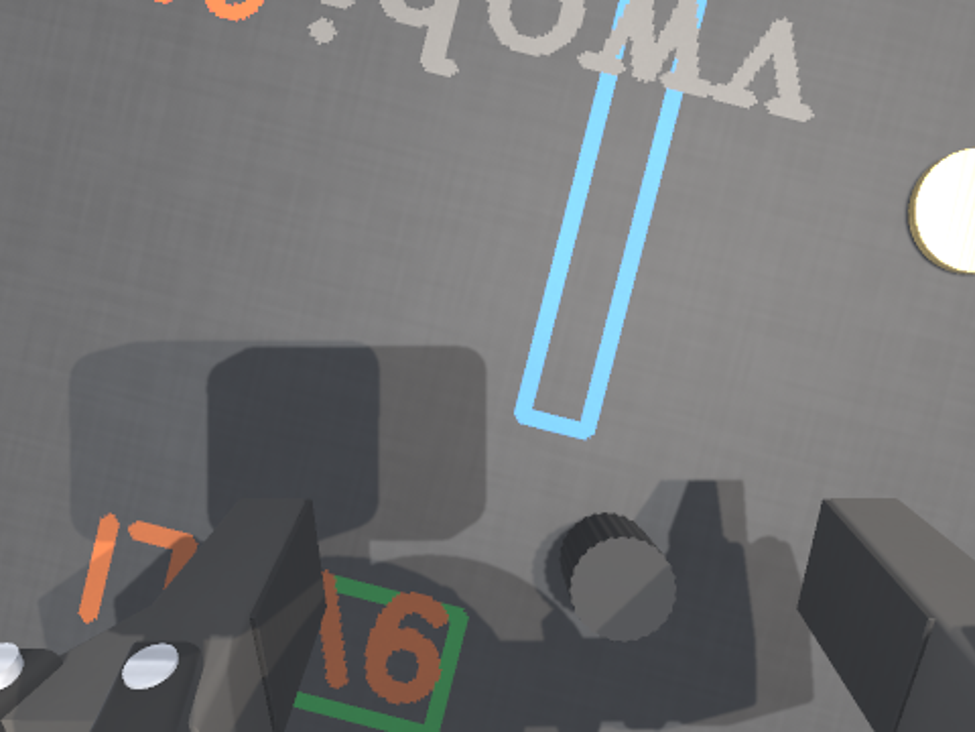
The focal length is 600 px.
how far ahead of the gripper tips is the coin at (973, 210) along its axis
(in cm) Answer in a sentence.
In the pointing direction, the distance still to close between the jaws and the coin at (973, 210) is 5 cm.
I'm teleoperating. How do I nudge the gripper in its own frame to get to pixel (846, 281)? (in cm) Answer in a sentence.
The arm brings its fingertips to pixel (846, 281) by translating the gripper 6 cm right, 3 cm up and 5 cm forward.
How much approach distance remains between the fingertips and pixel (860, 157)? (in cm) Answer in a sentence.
Along the gripper's pointing direction, pixel (860, 157) lies ahead of the fingertips by 5 cm.
